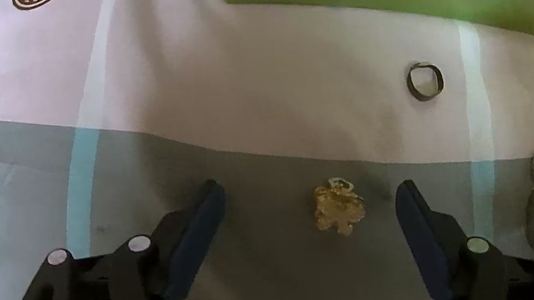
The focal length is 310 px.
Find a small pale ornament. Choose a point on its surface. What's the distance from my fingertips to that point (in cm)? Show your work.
Where the fingertips would meet: at (306, 186), depth ≈ 13.1 cm
Small pale ornament: at (338, 207), depth ≈ 11.6 cm
Forward = object depth - fingertip depth = 11.6 - 13.1 = -1.5 cm
Right of the fingertips ≈ 1.3 cm
Down from the fingertips ≈ 0.5 cm
Total distance = √(forward² + right² + down²) = √((-1.5)² + 1.3² + 0.5²) = 2.0 cm
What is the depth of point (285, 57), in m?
0.14
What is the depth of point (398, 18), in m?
0.16
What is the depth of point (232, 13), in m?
0.14
